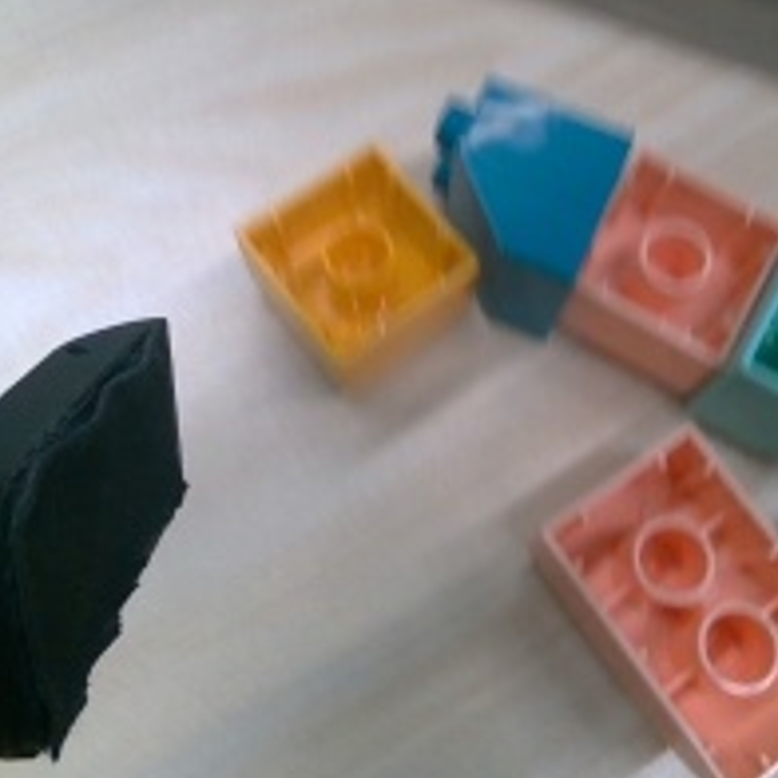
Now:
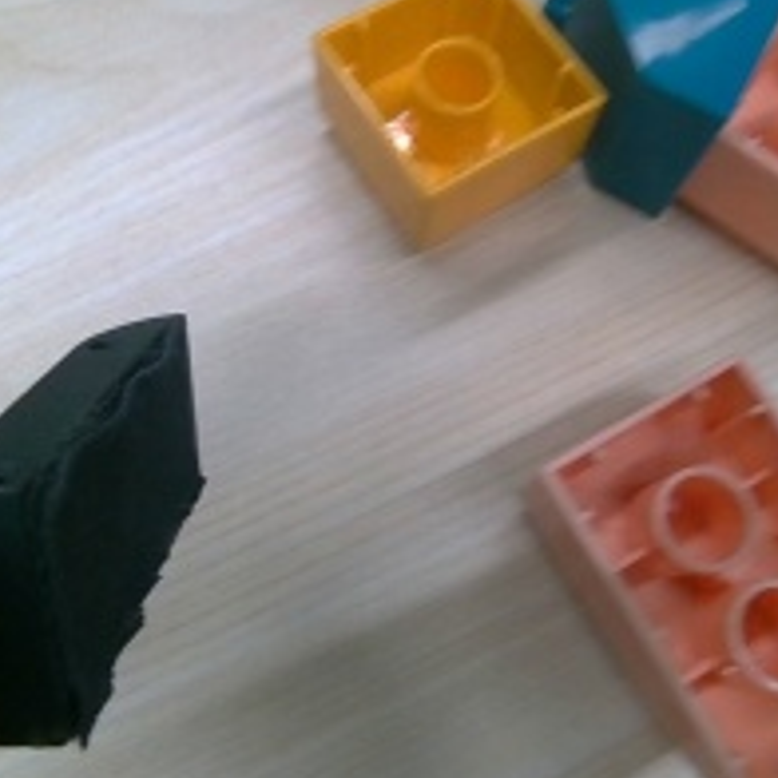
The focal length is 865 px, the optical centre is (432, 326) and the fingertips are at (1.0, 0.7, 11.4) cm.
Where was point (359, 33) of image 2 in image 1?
[271, 222]
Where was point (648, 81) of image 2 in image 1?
[509, 247]
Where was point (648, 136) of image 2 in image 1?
[521, 285]
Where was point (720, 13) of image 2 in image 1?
[561, 189]
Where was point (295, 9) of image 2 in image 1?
[228, 189]
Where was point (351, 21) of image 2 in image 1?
[264, 212]
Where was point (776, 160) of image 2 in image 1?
[623, 302]
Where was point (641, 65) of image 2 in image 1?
[500, 235]
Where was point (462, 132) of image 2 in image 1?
[365, 294]
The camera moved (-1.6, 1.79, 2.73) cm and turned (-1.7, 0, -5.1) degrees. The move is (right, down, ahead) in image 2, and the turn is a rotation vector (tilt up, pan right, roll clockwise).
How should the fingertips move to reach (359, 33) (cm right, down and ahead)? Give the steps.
Match in image 1: (271, 222)
Lens distortion: small
Without the rotation = (271, 222) rotated by (1.7, 0, 5.1) degrees = (281, 182)
Parallax in y = 182 − 33 = 149 px
Pixels from centre = 182 − 326 = -144 px
Depth = (focal length × move down − pixels from centre × move ahead) ÷ parallax = (865 × 1.79 − (-144) × 2.73) ÷ 149 = (1548.35 − (-393.12)) ÷ 149 = 1941.47 ÷ 149 = 13.0 cm
Right of the camera = (x − centre x) × depth ÷ focal length = (359 − 432) × 13.0 ÷ 865 = -1.1 cm
Down from the camera = (y − centre y) × depth ÷ focal length = (33 − 326) × 13.0 ÷ 865 = -4.4 cm
From the fingertips = (right, down, depth) − fingertips = (-1.1, -4.4, 13.0) − (1.0, 0.7, 11.4) = (-2.1, -5.1, 1.6) cm
Between the fingers? no
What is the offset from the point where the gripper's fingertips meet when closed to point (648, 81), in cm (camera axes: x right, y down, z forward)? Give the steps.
Match in image 1: (509, 247)
Lens distortion: small
Without the rotation = (509, 247) rotated by (1.7, 0, 5.1) degrees = (517, 228)
Parallax in y = 228 − 81 = 147 px
Pixels from centre = 228 − 326 = -98 px
Depth = (focal length × move down − pixels from centre × move ahead) ÷ parallax = (865 × 1.79 − (-98) × 2.73) ÷ 147 = (1548.35 − (-267.54)) ÷ 147 = 1815.89 ÷ 147 = 12.4 cm
Right of the camera = (x − centre x) × depth ÷ focal length = (648 − 432) × 12.4 ÷ 865 = 3.1 cm
Down from the camera = (y − centre y) × depth ÷ focal length = (81 − 326) × 12.4 ÷ 865 = -3.5 cm
From the fingertips = (right, down, depth) − fingertips = (3.1, -3.5, 12.4) − (1.0, 0.7, 11.4) = (2.1, -4.2, 1.0) cm
Between the fingers? no
